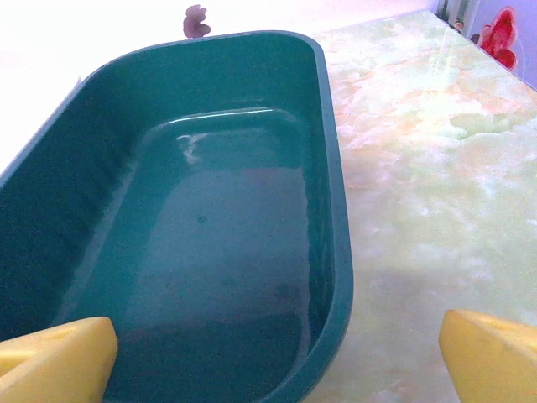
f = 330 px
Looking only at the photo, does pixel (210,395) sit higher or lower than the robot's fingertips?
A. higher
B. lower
B. lower

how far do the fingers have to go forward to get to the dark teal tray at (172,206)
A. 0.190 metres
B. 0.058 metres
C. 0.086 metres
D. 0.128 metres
D. 0.128 metres

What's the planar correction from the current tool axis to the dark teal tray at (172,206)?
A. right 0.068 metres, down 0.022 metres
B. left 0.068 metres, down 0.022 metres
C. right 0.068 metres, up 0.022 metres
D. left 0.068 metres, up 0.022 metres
B. left 0.068 metres, down 0.022 metres

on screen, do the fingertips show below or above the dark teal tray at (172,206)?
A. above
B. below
B. below

